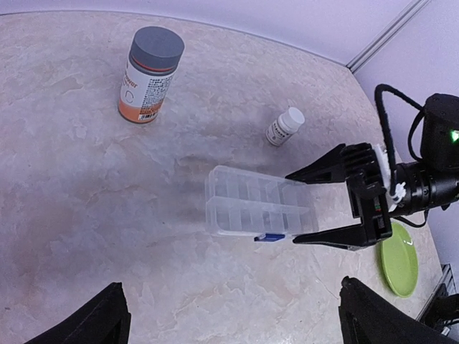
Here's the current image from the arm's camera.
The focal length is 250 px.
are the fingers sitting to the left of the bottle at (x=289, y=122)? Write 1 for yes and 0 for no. 1
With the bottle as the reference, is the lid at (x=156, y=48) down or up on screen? Up
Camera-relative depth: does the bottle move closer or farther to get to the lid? Closer
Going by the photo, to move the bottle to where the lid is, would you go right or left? Left
